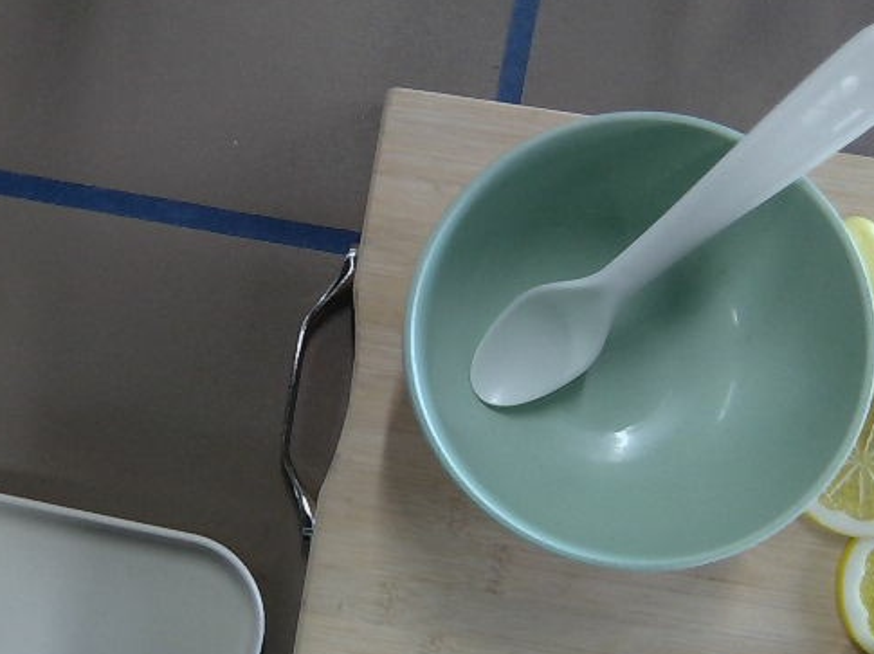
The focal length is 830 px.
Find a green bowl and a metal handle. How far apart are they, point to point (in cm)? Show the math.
Green bowl: pixel (718, 415), depth: about 27.9 cm
Metal handle: pixel (305, 505), depth: about 32.8 cm
Offset in the image plane: about 14.6 cm
Depth offset = 32.8 - 27.9 = 4.9 cm
Distance = sqrt(offset in the image plane^2 + depth offset^2) = sqrt(14.6^2 + 4.9^2) = 15.4 cm
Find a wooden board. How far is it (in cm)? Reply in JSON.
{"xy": [446, 622], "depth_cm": 31.4}
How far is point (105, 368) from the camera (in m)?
0.34
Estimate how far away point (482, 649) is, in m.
0.31
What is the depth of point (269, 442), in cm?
33.5
